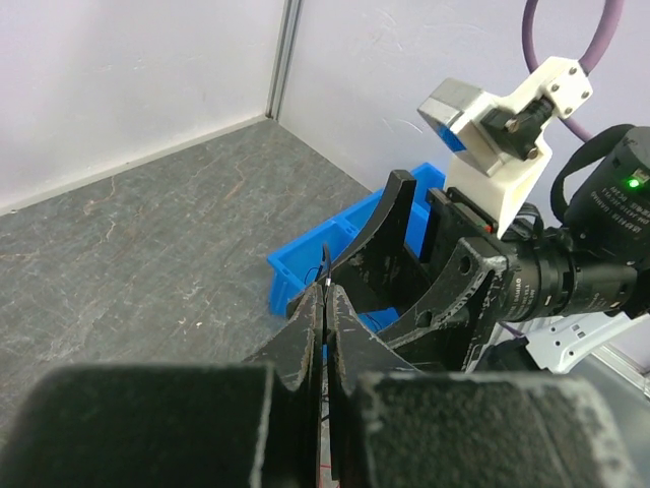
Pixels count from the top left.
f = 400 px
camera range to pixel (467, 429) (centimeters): 3.0
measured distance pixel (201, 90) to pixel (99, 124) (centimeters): 22.1
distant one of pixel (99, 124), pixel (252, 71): pixel (252, 71)
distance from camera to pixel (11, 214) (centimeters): 63.1
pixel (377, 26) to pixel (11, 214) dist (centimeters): 73.1
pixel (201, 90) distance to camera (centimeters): 82.5
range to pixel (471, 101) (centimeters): 18.2
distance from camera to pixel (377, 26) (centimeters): 78.5
